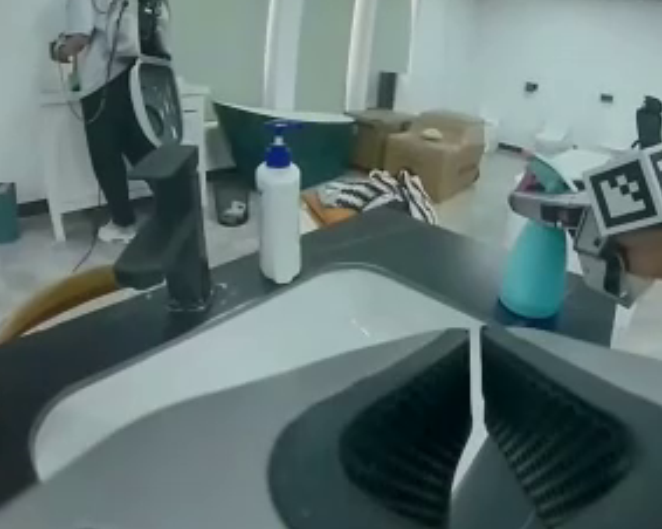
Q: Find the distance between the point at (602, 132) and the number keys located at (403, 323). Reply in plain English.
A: I'd need a view that shows the number keys, and this one doesn't.
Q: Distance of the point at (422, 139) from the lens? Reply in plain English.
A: The depth is 2.77 meters.
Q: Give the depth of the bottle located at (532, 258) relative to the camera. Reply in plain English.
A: Somewhere near 0.38 meters.
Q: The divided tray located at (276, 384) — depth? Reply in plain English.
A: I can't find the divided tray in this picture.
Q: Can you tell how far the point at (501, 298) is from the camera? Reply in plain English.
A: It's about 0.44 meters away.
